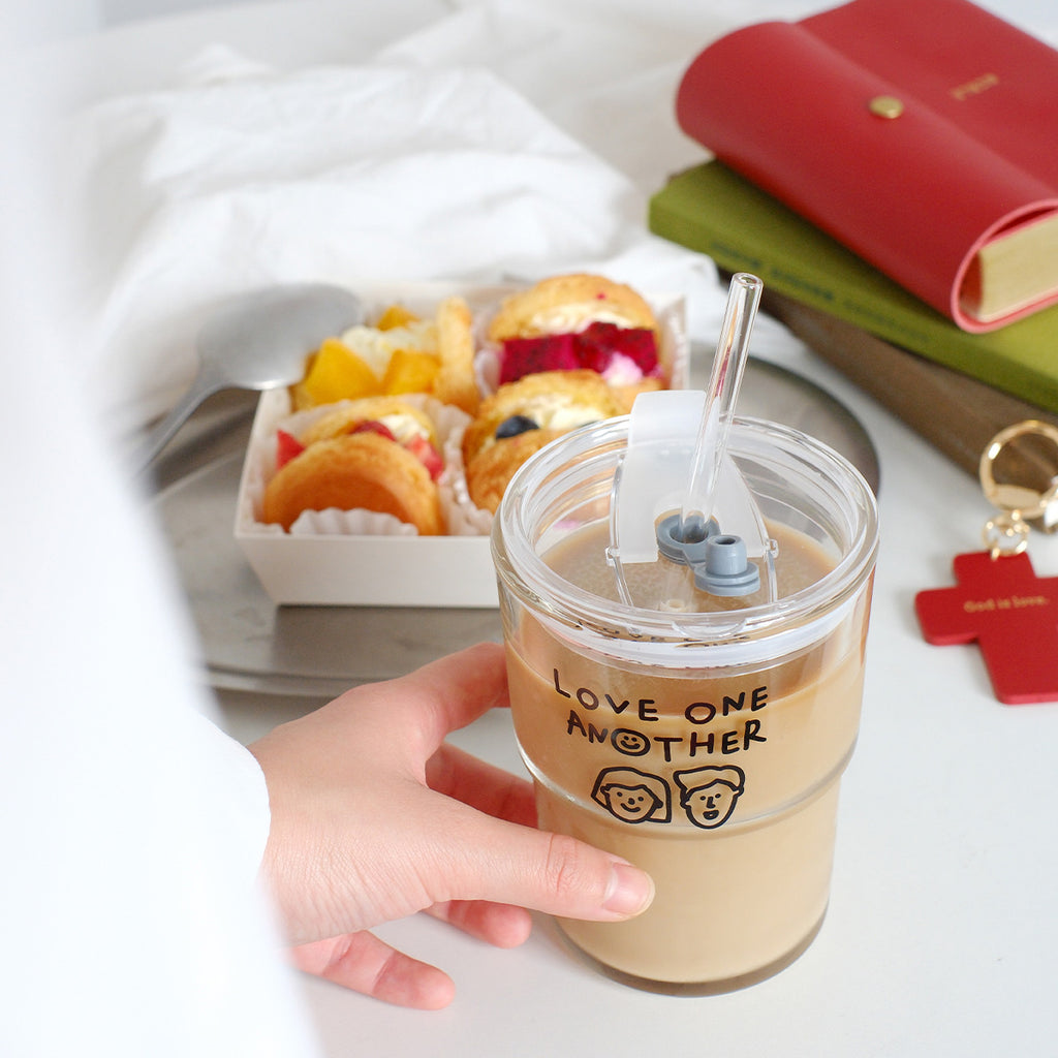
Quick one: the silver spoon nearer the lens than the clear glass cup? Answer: No
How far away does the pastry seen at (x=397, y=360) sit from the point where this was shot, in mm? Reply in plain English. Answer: 615 millimetres or so.
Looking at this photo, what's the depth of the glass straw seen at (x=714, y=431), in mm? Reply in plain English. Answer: The depth is 394 millimetres.
